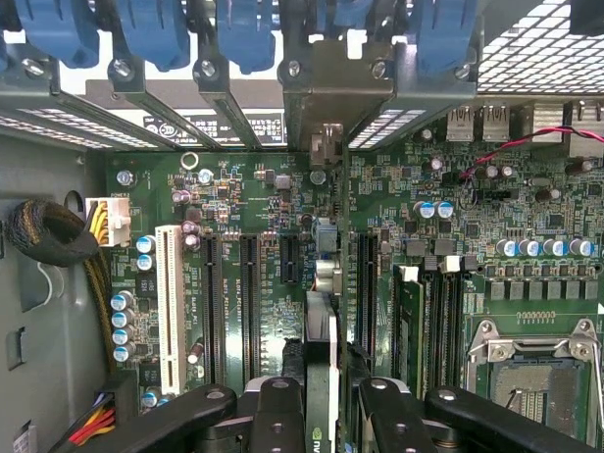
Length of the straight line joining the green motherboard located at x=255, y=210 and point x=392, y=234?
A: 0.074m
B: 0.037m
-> A
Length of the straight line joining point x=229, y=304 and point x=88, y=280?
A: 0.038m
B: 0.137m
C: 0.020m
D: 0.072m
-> D
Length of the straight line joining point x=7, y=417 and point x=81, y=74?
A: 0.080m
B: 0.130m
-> B
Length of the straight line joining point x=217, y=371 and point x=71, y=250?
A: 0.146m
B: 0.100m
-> B
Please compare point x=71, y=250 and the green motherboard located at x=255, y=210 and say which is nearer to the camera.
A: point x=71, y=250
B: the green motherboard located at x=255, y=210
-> A
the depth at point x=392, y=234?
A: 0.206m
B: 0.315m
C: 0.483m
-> A
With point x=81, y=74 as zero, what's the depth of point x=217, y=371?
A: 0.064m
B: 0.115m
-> B
